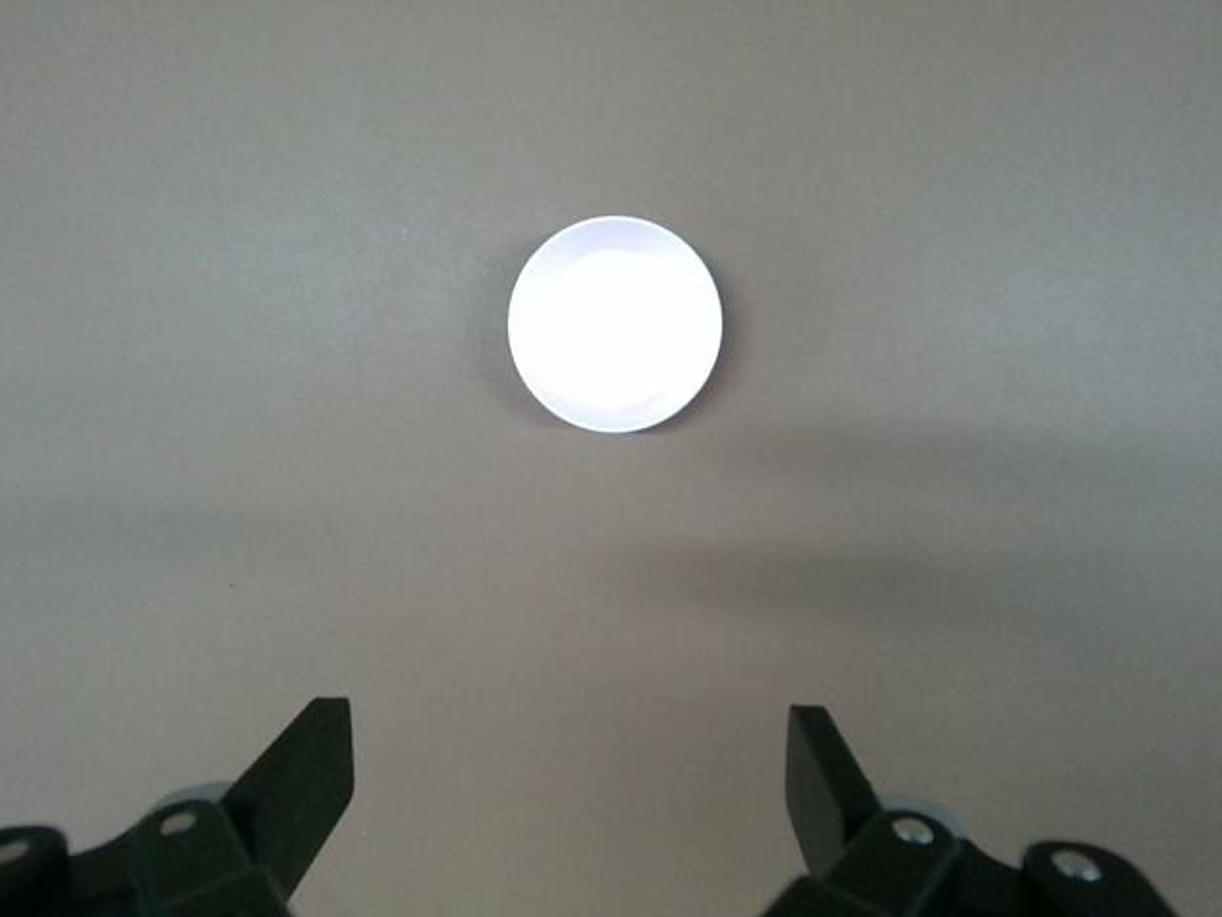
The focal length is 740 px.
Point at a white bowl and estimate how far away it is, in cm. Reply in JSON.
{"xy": [613, 306], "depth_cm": 45.4}
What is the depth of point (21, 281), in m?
0.46
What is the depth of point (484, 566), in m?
0.48
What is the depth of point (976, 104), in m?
0.43
